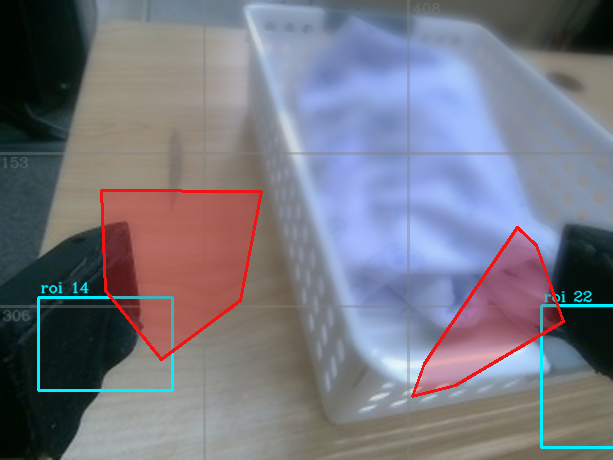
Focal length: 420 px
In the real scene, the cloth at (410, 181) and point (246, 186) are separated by 0.114m, point to point.
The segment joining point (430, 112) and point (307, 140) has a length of 0.098m.
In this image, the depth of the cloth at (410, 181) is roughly 0.247m.
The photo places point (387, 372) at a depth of 0.128m.
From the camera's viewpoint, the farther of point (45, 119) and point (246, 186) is point (45, 119).
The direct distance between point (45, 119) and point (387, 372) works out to 1.416m.
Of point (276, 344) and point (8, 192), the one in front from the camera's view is point (276, 344).
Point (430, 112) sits 0.262m from the camera.
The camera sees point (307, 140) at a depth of 0.323m.
